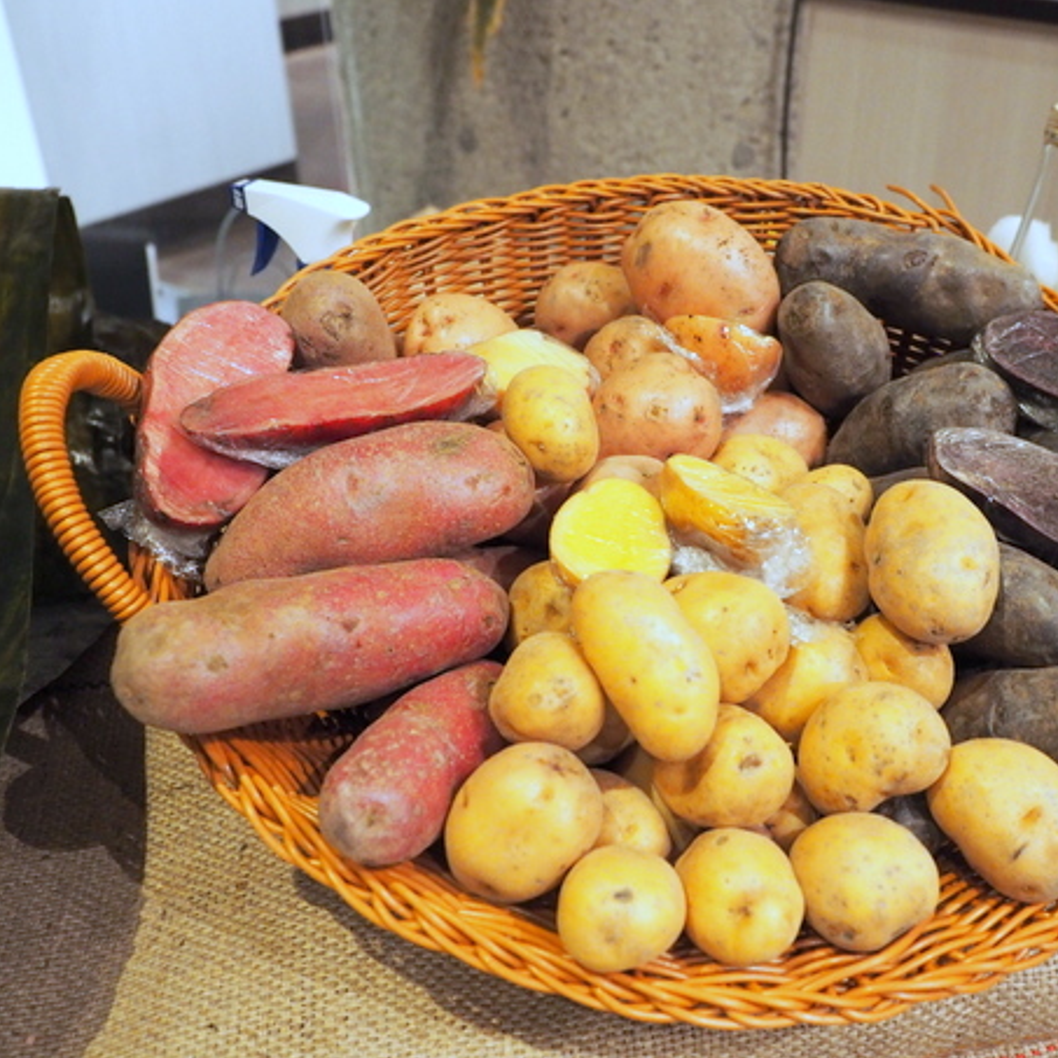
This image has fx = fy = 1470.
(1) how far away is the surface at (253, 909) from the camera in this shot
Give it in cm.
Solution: about 65.5 cm
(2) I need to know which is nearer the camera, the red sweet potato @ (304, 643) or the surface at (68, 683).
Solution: the red sweet potato @ (304, 643)
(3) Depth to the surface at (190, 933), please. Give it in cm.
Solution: about 64.7 cm
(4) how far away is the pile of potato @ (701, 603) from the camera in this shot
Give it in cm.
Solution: about 60.2 cm
